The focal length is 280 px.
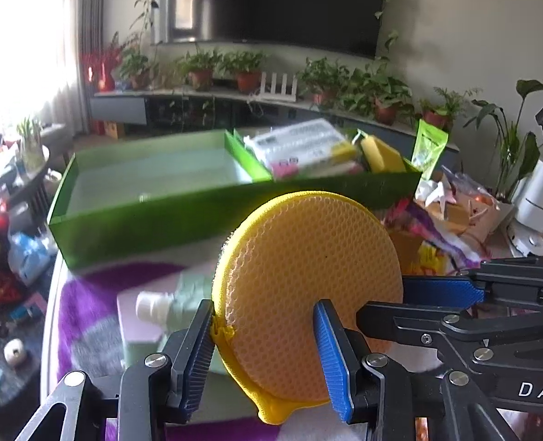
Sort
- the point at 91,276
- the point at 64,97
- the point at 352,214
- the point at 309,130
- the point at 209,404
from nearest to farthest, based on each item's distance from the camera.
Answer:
the point at 352,214, the point at 209,404, the point at 91,276, the point at 309,130, the point at 64,97

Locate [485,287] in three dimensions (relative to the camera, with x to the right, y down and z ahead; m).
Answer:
(0.118, 0.035, 0.120)

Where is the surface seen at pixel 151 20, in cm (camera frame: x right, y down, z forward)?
(-92.0, -157.5, 166.3)

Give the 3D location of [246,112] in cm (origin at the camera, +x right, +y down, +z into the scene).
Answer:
(-15.7, -69.0, 170.7)

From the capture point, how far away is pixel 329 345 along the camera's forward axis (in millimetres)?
90

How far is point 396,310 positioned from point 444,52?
1815 millimetres

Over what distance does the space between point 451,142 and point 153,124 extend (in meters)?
2.061

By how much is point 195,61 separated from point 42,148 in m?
1.151

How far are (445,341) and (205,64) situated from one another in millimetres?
1911

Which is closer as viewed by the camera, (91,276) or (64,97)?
(91,276)

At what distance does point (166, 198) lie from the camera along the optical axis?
0.947ft

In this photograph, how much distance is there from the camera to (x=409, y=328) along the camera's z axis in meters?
0.105

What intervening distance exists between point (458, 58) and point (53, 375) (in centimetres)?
201.8

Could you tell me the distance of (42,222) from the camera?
2.049 feet

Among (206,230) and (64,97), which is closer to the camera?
(206,230)

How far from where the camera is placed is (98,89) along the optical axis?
1945 mm

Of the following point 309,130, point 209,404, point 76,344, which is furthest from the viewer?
point 309,130

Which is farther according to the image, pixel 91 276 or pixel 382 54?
pixel 382 54

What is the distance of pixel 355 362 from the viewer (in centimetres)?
7.5

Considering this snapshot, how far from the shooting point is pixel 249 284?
0.108 metres

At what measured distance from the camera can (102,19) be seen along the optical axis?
1.748 meters

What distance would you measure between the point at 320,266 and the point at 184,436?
168 mm

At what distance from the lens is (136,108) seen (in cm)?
186.3
